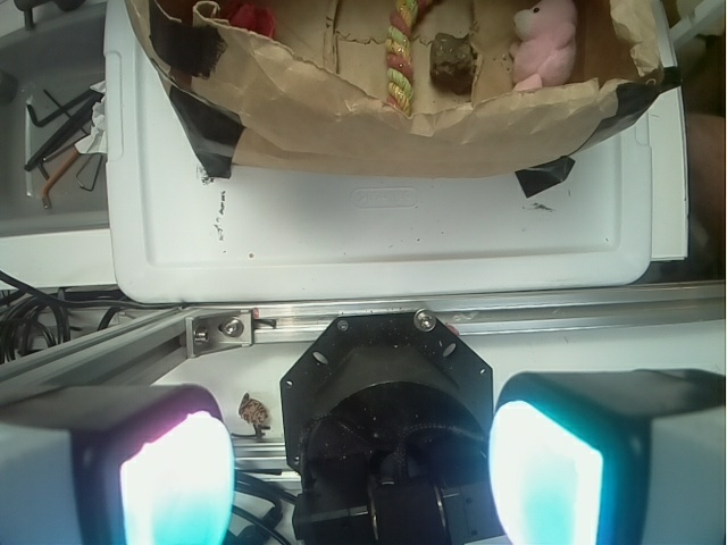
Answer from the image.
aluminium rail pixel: (304, 323)
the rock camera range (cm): 26
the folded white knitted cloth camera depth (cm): Can't see any folded white knitted cloth
